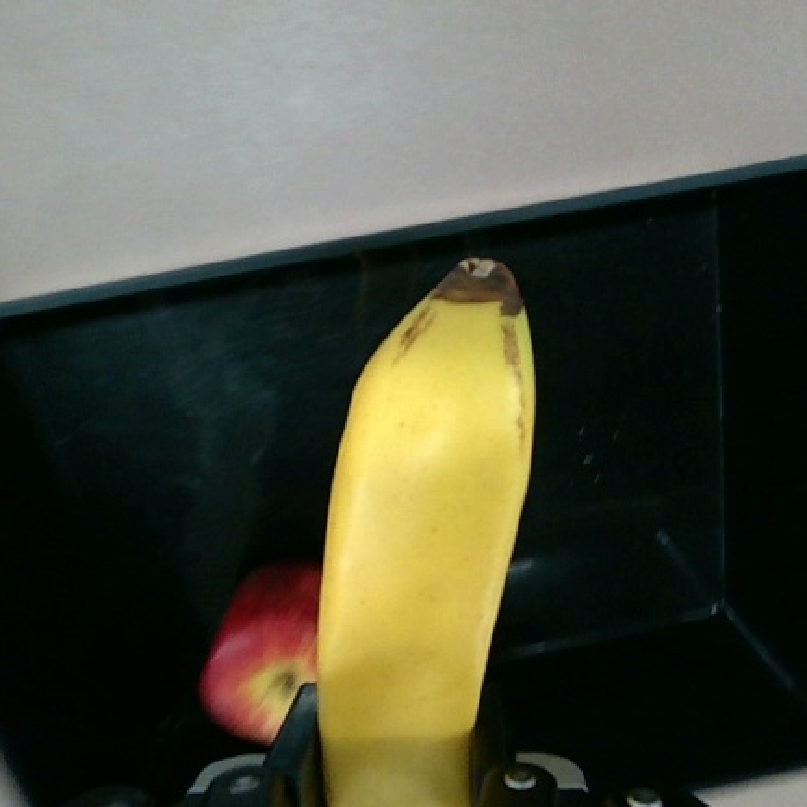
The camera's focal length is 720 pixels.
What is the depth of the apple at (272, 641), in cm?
30.4
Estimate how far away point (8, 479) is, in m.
0.283
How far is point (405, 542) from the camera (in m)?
0.123
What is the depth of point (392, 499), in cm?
12.0
